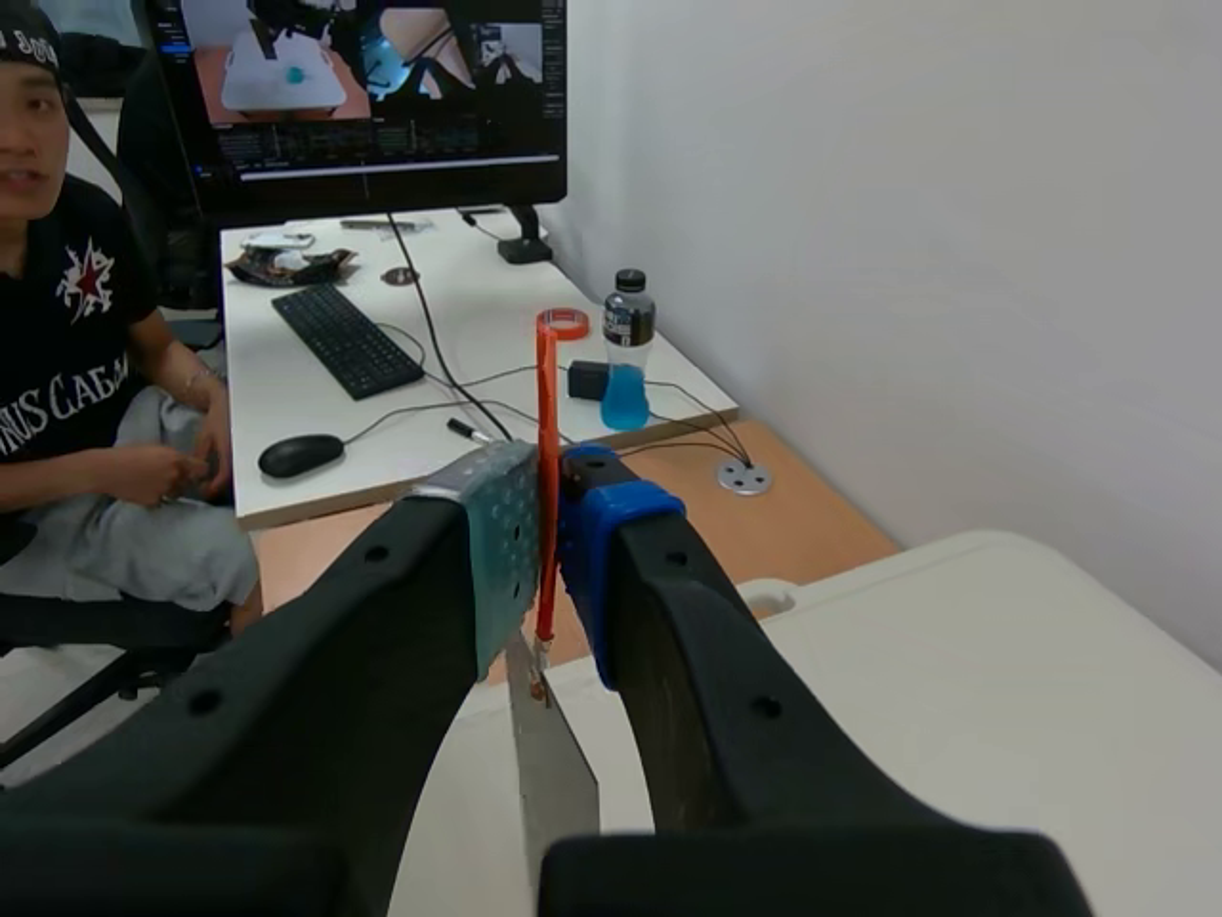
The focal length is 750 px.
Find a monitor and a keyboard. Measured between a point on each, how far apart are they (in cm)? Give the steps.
Monitor: at (316, 106), depth ≈ 111.5 cm
Keyboard: at (350, 344), depth ≈ 117.2 cm
Gap across the image ≈ 35.5 cm
Depth gap = 117.2 − 111.5 = 5.7 cm
Distance = √(gap across the image² + depth gap²) = √(35.5² + 5.7²) = 36.0 cm
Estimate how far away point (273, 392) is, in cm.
107.7
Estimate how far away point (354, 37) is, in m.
1.08
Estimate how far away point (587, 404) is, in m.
1.08
